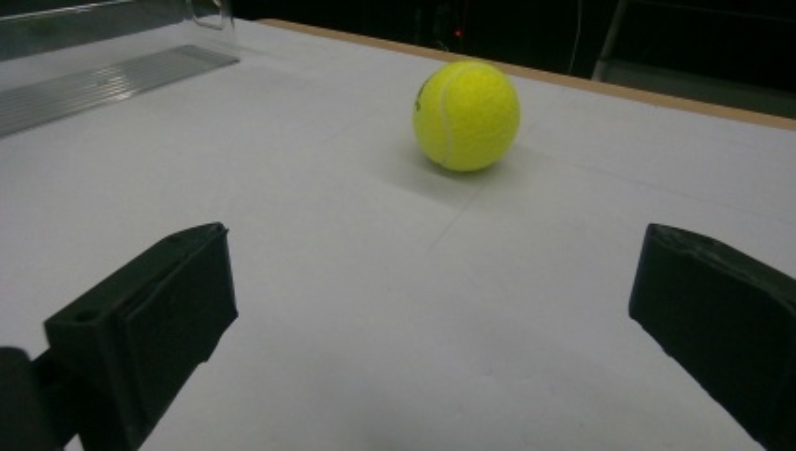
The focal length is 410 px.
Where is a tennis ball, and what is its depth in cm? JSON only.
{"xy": [466, 121], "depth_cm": 22.5}
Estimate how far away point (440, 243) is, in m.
0.213
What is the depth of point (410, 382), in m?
0.151
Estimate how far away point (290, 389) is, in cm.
14.8
